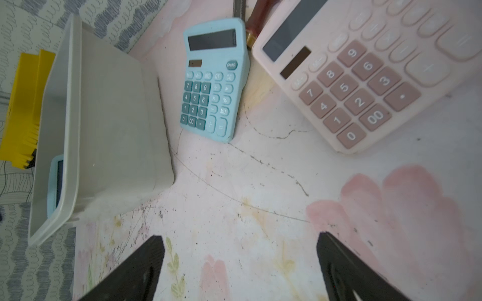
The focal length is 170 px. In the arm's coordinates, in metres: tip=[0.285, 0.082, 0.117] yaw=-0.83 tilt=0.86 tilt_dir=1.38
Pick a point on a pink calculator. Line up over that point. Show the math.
Pink calculator: at (364, 72)
Where the gripper would land: (295, 215)
Offset right in the picture ~ 0.071 m
Offset up in the picture ~ 0.118 m
Picture right, in the arm's axes = (cos(yaw), sin(yaw)) = (cos(-0.83), sin(-0.83)) = (0.675, -0.738)
Picture up, in the arm's axes = (-sin(yaw), cos(yaw)) = (0.738, 0.675)
Move = offset right * picture right + offset up * picture up = 0.071 * (0.675, -0.738) + 0.118 * (0.738, 0.675) = (0.135, 0.027) m
Goal = tip + move = (0.285, 0.082) + (0.135, 0.027) = (0.420, 0.109) m
Length of the move = sqrt(0.135**2 + 0.027**2) = 0.138 m
Lined up to begin with (within 0.02 m)? 0.138 >= 0.02, so no
